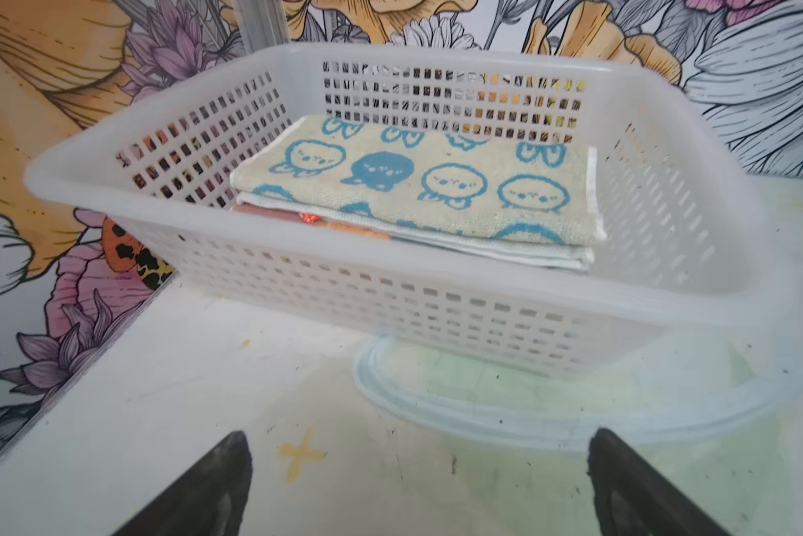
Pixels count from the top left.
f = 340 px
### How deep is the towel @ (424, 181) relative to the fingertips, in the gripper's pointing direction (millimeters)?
around 199 mm

